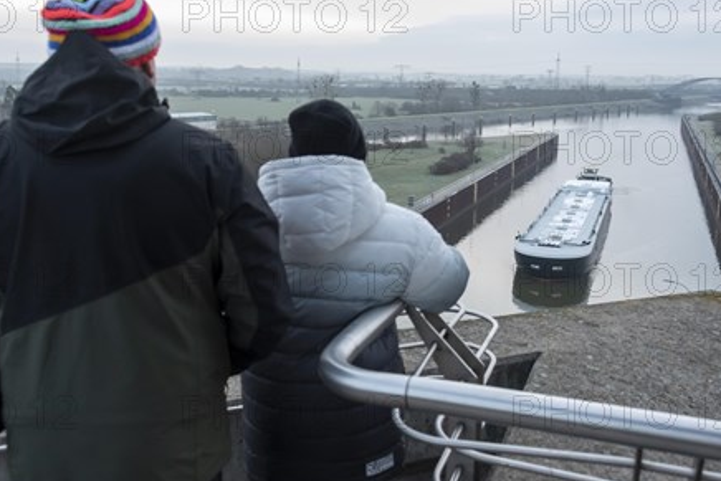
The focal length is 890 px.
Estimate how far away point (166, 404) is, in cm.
179.3
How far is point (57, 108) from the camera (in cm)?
177.4
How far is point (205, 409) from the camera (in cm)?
180.9
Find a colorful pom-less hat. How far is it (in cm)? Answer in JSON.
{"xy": [105, 19], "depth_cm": 179.0}
